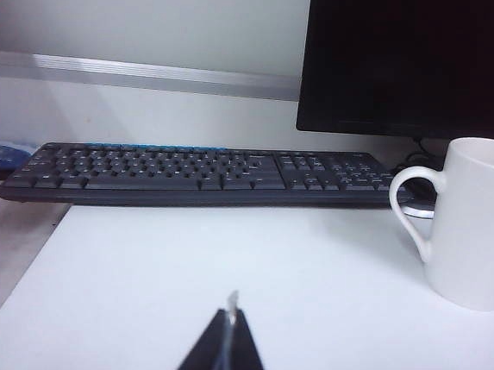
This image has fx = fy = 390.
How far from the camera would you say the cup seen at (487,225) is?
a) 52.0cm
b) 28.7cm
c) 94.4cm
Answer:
b)
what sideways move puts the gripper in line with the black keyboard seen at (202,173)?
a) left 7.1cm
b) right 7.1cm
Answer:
a)
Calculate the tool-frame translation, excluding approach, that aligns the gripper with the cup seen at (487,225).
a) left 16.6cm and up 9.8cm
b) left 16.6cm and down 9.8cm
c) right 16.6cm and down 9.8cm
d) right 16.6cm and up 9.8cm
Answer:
c)
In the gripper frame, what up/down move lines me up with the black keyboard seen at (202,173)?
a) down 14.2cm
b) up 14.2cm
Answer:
a)
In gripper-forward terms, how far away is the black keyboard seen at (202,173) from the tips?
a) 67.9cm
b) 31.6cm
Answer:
b)
